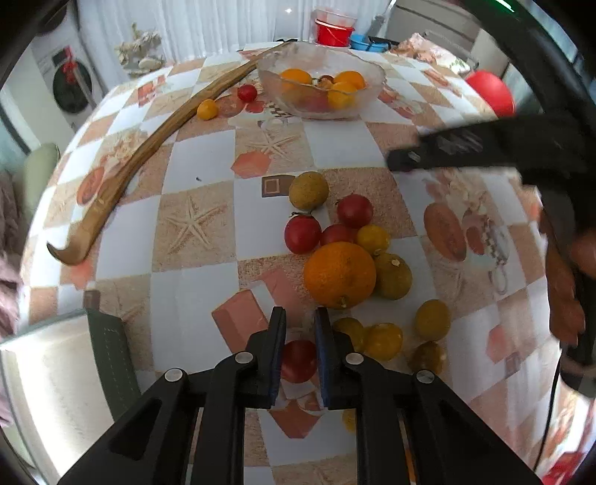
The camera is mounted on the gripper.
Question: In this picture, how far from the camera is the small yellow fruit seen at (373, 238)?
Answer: 13.1 centimeters

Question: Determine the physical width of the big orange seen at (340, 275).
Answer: 3.6 centimeters

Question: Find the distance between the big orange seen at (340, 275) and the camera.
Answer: 10.5 centimeters

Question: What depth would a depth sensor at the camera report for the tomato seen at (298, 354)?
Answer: 10.8 centimeters

